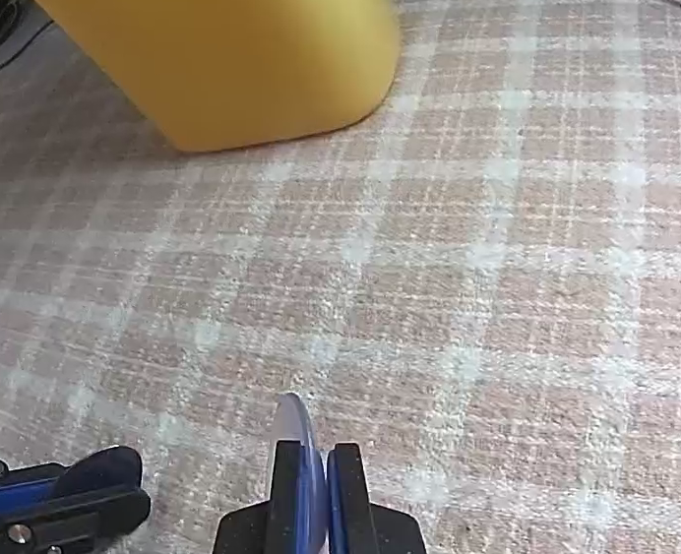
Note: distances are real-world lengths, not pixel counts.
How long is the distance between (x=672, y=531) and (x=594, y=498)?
2.5cm

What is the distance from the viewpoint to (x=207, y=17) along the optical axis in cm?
20.5

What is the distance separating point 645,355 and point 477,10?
0.196 metres

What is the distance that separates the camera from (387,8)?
0.252 metres

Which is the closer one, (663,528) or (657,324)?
(663,528)

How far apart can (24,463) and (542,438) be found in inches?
7.96

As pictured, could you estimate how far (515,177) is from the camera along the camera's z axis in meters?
0.216

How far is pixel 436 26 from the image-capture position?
11.08 inches

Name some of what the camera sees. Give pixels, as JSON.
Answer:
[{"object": "clear plastic spoon", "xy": [296, 430]}]

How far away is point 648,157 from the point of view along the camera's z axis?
7.86 inches

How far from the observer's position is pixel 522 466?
16.0cm

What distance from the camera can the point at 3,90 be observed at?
0.455 m

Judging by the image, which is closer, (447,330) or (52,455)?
(447,330)

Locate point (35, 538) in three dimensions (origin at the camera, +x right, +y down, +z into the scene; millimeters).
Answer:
(-90, 77, 151)

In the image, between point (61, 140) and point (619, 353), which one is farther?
point (61, 140)

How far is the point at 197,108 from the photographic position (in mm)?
254

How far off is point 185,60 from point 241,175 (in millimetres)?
60

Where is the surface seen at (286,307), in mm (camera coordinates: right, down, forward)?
(-19, 11, 219)
